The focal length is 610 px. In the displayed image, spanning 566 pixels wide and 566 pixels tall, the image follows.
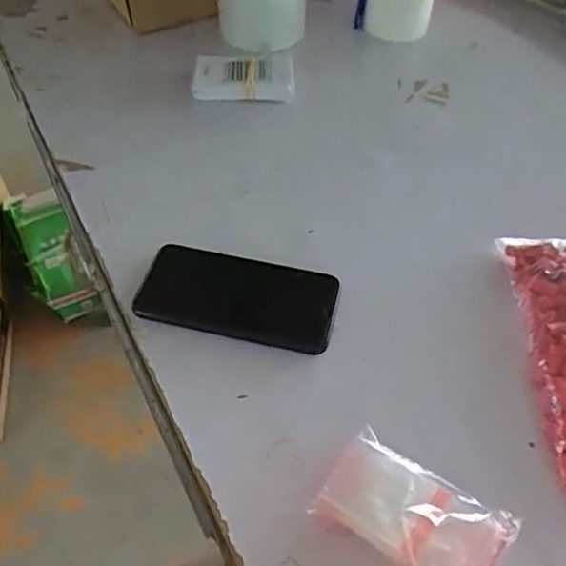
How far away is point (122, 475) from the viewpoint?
116.9 centimetres

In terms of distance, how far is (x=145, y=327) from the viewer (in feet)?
1.578

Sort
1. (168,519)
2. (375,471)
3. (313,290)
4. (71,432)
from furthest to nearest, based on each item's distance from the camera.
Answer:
(71,432)
(168,519)
(313,290)
(375,471)

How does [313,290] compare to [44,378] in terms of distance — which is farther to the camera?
[44,378]

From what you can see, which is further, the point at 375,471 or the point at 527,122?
the point at 527,122

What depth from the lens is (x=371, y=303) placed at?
2.086 ft

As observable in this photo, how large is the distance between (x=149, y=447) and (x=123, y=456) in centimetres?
5.2

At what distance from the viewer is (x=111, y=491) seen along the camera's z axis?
1155 millimetres

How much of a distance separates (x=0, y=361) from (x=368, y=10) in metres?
1.019

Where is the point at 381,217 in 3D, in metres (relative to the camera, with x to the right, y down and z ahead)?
(0.103, -0.068, 0.635)

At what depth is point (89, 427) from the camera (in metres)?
1.228

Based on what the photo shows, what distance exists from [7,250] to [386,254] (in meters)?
1.065

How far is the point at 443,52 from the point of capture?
2.577ft

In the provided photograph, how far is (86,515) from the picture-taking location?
1.139 meters

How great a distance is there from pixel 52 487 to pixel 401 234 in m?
0.906

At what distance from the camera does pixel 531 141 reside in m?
0.696

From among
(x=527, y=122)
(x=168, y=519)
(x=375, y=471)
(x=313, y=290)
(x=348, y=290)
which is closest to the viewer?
(x=375, y=471)

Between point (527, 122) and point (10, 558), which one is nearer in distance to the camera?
point (527, 122)

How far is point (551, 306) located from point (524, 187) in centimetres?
22.5

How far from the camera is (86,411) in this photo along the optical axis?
1.251m

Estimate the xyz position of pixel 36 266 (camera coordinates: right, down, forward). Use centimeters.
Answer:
(-56.2, -3.8, 138.3)

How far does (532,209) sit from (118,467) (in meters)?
0.901

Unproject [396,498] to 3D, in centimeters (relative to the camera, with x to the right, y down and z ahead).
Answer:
(7.1, 13.5, 38.0)
